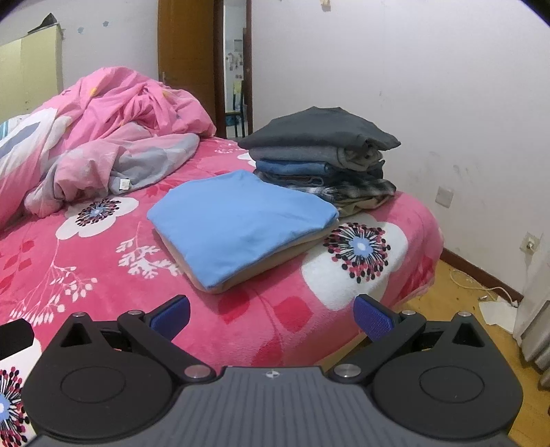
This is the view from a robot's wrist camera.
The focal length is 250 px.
How far is the folded blue garment at column 237, row 220 to the point at column 342, row 77?
a. 81 cm
b. 135 cm
c. 375 cm
d. 225 cm

b. 135 cm

Depth estimate for the brown door at column 185, row 52, please.
a. 370 cm
b. 192 cm

b. 192 cm

How far is the point at column 342, row 318 away from the brown door at column 185, row 52?
a. 157 cm
b. 94 cm
c. 264 cm
d. 441 cm

c. 264 cm

What's the spatial distance between the point at column 365, row 137 and the point at column 191, row 229?
a. 20 cm
b. 14 cm
c. 9 cm
d. 29 cm

d. 29 cm

Could you tell me how far apart the point at column 316, row 295 and the point at column 356, row 430 really are?
a. 54 cm
b. 30 cm

b. 30 cm

